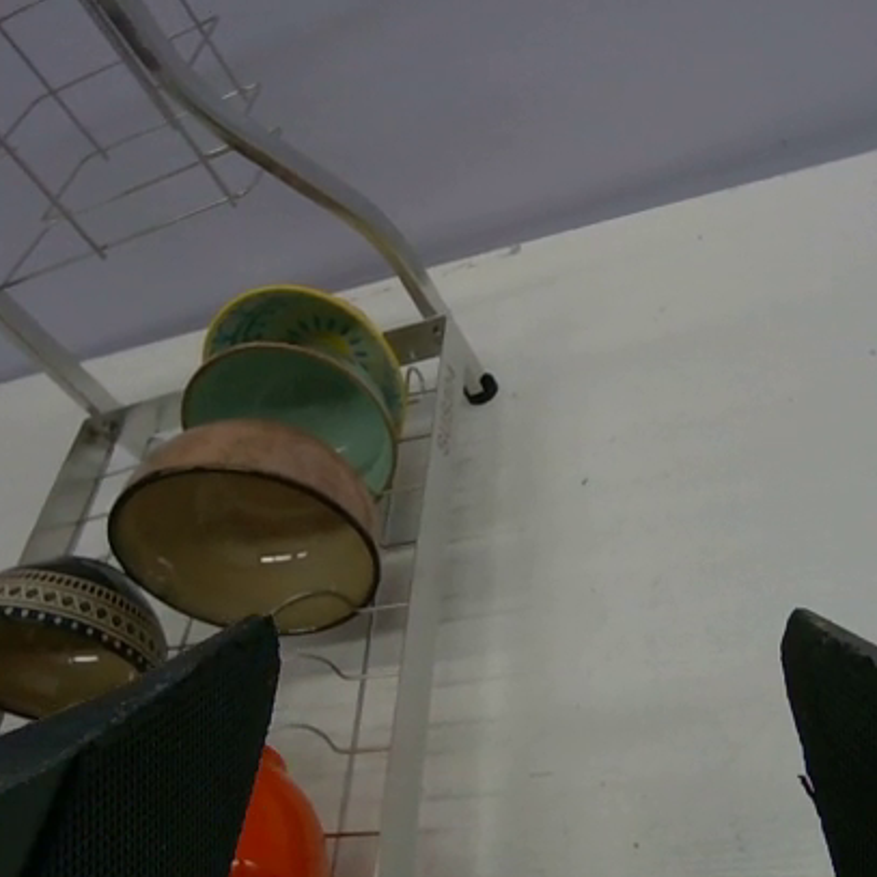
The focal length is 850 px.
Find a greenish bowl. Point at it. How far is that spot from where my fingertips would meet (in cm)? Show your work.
Where the fingertips would meet: at (530, 611), depth ≈ 14.9 cm
Greenish bowl: at (309, 388), depth ≈ 46.6 cm
Forward = object depth - fingertip depth = 46.6 - 14.9 = 31.7 cm
Right of the fingertips ≈ -12.5 cm
Down from the fingertips ≈ -8.4 cm
Distance = sqrt(forward^2 + right^2 + down^2) = sqrt(31.7^2 + (-12.5)^2 + (-8.4)^2) = 35.1 cm
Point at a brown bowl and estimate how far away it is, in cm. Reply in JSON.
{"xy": [246, 518], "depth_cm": 43.7}
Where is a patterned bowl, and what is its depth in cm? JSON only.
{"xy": [44, 636], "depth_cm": 41.1}
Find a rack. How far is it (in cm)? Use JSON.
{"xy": [352, 716], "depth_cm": 46.1}
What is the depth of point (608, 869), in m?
0.368
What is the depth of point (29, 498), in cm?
69.9
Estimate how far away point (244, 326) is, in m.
0.478
